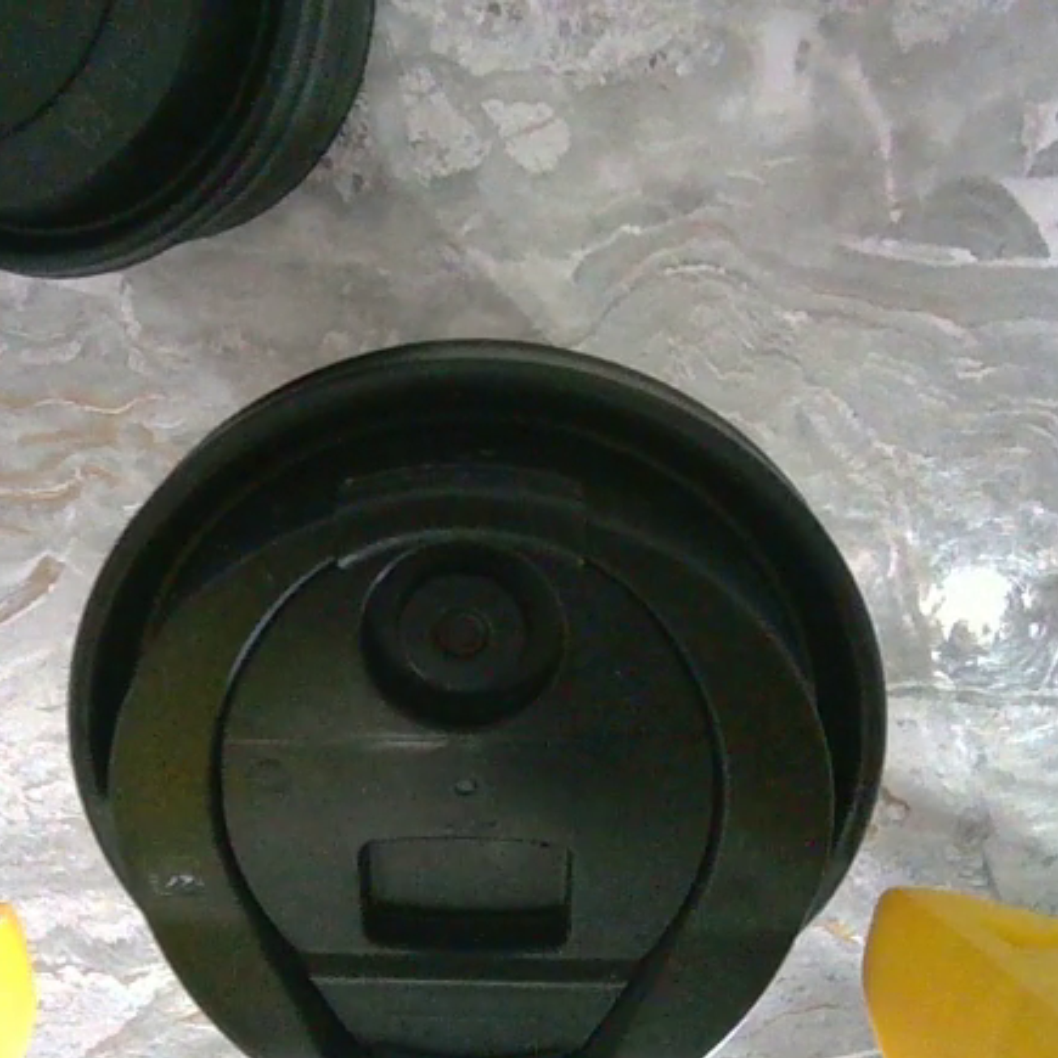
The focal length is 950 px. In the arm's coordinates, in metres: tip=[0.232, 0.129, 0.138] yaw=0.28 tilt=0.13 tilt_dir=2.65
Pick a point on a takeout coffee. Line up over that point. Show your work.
Takeout coffee: at (473, 730)
Where the gripper would land: (454, 897)
Offset right in the picture ≈ 0.002 m
Offset up in the picture ≈ 0.020 m
Picture right, in the arm's axes = (cos(yaw), sin(yaw)) = (cos(0.28), sin(0.28)) = (0.961, 0.276)
Picture up, in the arm's axes = (-sin(yaw), cos(yaw)) = (-0.276, 0.961)
Move = offset right × picture right + offset up × picture up = 0.002 × (0.961, 0.276) + 0.020 × (-0.276, 0.961) = (-0.004, 0.020) m
Goal = tip + move = (0.232, 0.129) + (-0.004, 0.020) = (0.228, 0.149) m
Distance to move = √((-0.004)² + 0.020²) = 0.02040 m
Lined up to begin with (within 0.02 m)? 0.02040 ≥ 0.02, so no
